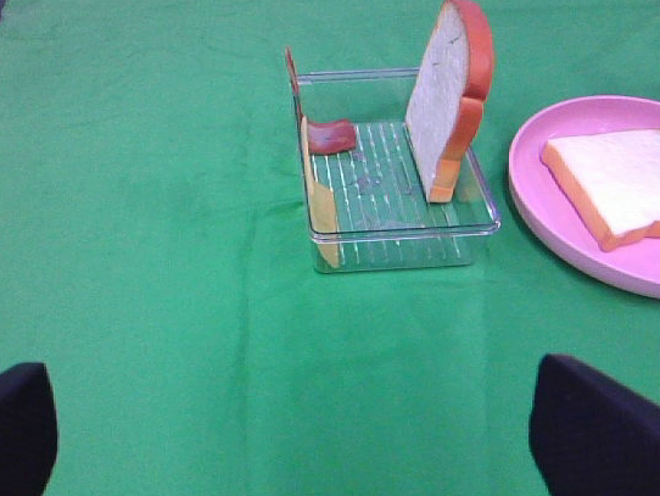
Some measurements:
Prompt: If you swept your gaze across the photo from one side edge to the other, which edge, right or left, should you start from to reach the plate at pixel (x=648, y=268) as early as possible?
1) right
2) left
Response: 1

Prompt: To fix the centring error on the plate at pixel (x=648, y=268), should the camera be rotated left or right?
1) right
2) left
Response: 1

